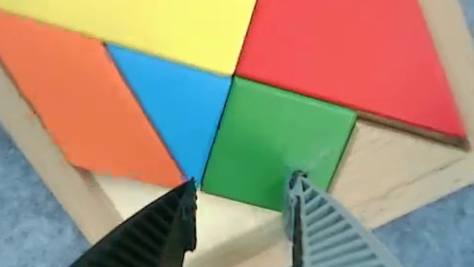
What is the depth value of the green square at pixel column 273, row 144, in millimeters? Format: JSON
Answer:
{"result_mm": 122}
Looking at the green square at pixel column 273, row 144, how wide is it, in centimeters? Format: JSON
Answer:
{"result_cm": 3.6}
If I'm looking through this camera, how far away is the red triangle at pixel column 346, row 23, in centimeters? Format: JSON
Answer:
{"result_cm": 11.1}
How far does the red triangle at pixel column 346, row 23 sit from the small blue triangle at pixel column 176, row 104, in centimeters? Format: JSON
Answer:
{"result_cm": 4.9}
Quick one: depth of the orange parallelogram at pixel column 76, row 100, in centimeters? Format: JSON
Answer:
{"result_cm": 11.8}
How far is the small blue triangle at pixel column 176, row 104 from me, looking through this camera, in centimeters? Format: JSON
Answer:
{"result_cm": 11.9}
